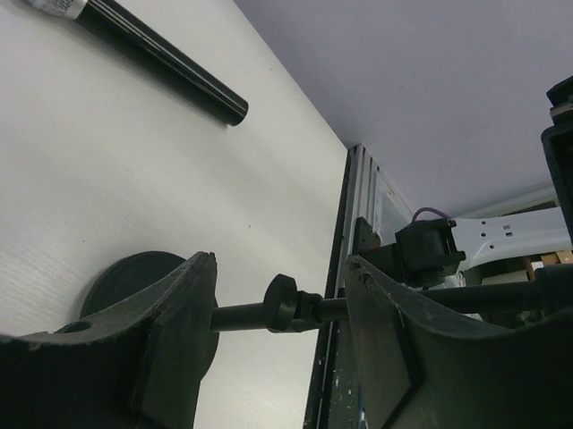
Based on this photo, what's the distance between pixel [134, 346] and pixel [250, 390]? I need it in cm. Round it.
29
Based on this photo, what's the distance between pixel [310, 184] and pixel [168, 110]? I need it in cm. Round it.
24
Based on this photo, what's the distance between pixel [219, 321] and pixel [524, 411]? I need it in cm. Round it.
20
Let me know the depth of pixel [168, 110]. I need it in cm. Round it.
36
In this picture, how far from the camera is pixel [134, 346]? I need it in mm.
67
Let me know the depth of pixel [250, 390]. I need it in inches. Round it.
13
